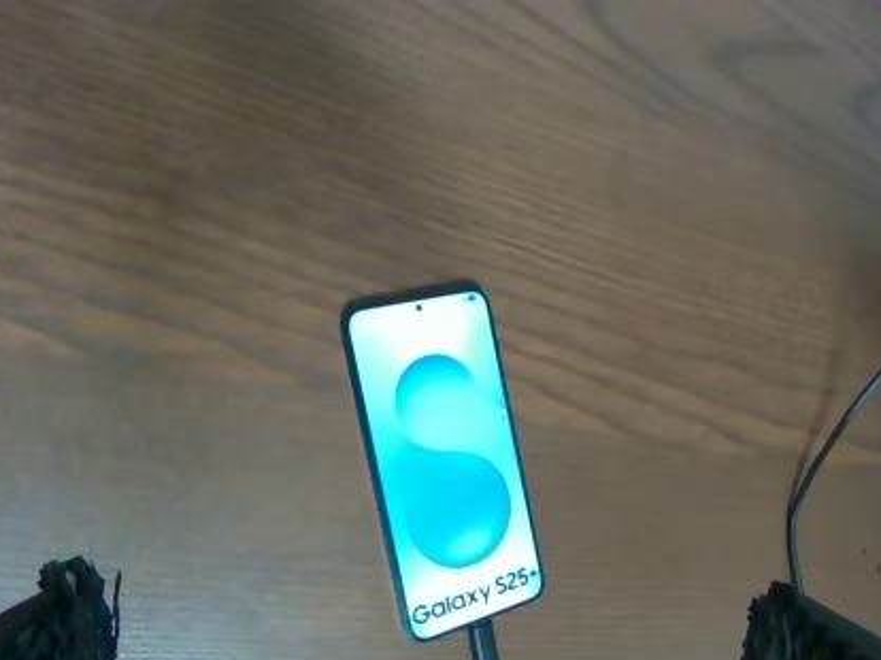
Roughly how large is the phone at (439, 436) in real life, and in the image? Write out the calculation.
True size ≈ 15.9 cm
Opposite edges: (410, 290), (476, 620)
Size in pixels = sqrt((476 - 410)^2 + (620 - 290)^2) = 337 px
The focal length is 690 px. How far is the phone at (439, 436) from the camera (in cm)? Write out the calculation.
Depth = focal length * true size / size in pixels = 690 * 15.9 / 337 = 32.6 cm
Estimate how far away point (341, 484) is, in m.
0.313
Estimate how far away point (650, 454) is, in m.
0.390
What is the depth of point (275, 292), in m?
0.304
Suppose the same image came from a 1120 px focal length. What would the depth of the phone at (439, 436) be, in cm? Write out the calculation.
Depth = focal length * true size / size in pixels = 1120 * 15.9 / 337 = 52.8 cm
